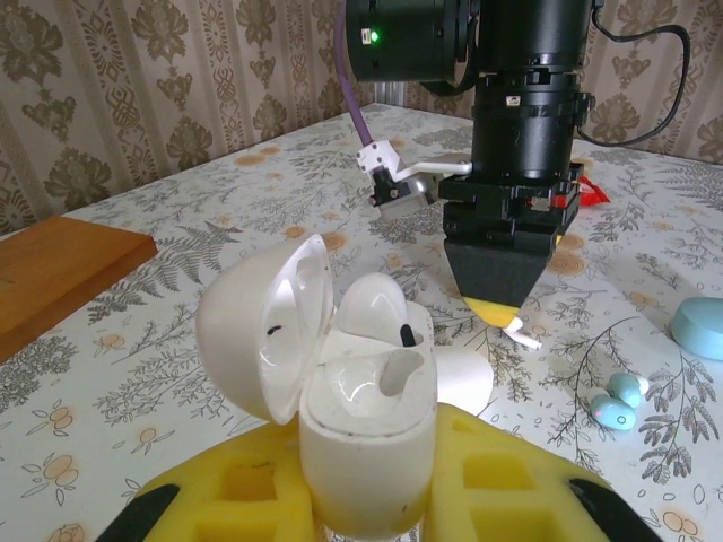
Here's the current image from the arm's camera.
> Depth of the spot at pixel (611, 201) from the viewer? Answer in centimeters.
It's roughly 47.0 centimeters from the lens.
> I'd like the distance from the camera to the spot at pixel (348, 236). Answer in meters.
It's about 0.416 meters away.
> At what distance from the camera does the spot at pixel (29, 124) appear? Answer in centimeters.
It's 42.7 centimeters away.
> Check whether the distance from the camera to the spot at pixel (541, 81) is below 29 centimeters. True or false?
true
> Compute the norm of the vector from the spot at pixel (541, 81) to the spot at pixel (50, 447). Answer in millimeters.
It comes to 322 millimeters.
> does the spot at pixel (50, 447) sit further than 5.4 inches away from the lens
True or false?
true
